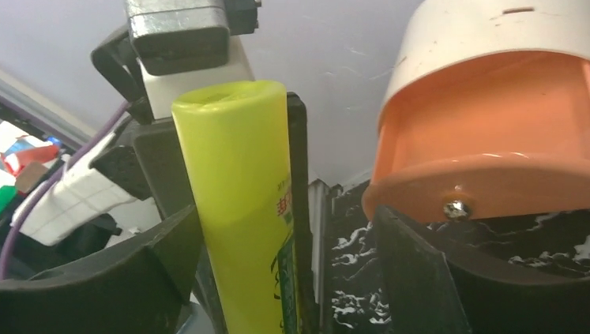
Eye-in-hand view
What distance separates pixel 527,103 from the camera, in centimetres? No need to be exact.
Somewhere near 31 centimetres.
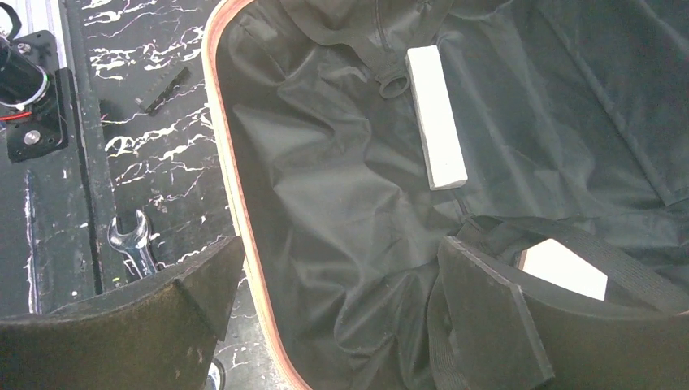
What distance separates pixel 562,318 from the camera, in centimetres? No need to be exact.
Somewhere near 7 centimetres.
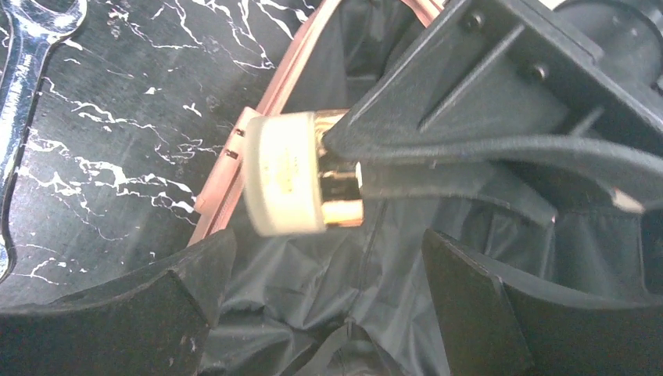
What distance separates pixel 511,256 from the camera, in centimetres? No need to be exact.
Somewhere near 44 centimetres.
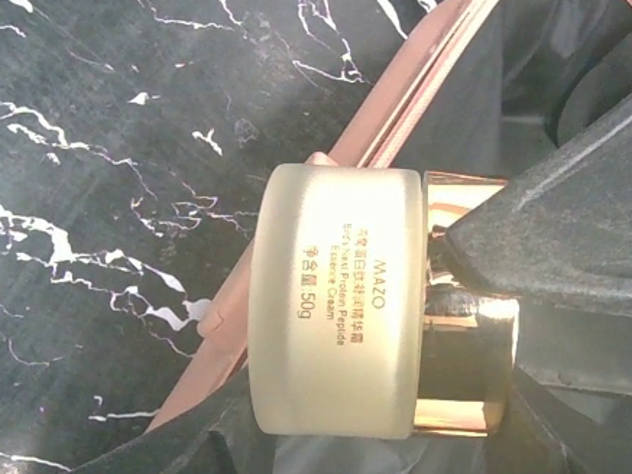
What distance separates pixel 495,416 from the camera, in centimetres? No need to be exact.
Somewhere near 9 centimetres.
